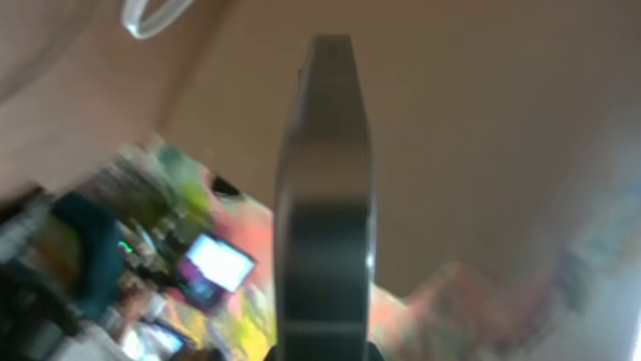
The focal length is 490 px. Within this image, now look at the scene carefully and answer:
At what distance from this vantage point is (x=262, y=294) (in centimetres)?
274.1

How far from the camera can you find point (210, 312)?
279.9 cm

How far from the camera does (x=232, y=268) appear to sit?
2636mm

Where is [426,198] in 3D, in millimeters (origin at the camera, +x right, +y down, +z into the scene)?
(206, 36, 950)

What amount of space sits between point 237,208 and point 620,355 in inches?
83.67

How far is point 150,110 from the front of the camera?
32.98 inches

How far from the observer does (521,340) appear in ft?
8.210

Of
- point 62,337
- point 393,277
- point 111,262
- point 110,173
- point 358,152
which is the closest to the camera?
point 358,152

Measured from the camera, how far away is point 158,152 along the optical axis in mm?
2440

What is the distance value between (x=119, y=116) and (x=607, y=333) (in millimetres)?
2594

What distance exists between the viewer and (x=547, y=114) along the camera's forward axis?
861 millimetres

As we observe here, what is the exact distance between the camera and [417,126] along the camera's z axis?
0.903m

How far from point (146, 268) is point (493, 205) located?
80.95 inches

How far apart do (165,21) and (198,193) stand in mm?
1996

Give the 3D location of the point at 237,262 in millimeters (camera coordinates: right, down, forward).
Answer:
(-451, 449, 2626)

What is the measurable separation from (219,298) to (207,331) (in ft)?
0.836

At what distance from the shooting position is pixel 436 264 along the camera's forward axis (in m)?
0.991

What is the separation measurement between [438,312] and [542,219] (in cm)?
174.8

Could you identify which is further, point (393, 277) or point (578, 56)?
point (393, 277)

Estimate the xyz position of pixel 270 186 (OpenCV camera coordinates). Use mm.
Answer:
(-104, 13, 1006)

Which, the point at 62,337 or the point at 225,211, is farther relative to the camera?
the point at 225,211

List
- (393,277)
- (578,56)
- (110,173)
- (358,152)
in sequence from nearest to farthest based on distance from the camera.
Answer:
1. (358,152)
2. (578,56)
3. (393,277)
4. (110,173)

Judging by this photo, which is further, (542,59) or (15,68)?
(542,59)
